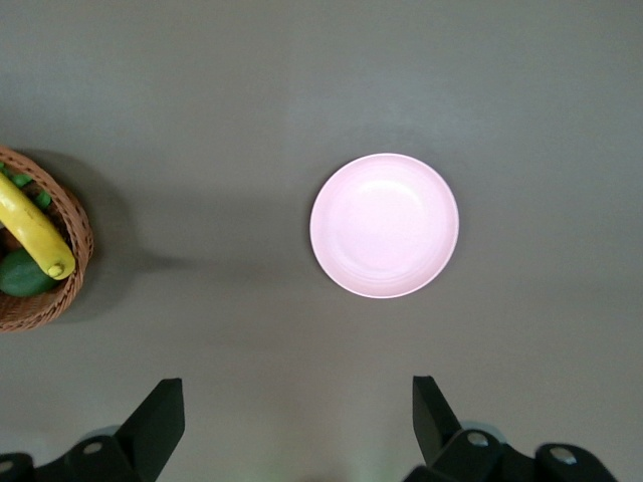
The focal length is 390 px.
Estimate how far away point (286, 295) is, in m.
0.56
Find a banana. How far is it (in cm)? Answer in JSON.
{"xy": [21, 216], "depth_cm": 44.6}
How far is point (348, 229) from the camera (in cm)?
53.5
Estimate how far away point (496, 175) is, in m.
0.52
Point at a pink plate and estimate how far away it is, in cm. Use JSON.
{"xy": [385, 213], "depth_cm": 53.0}
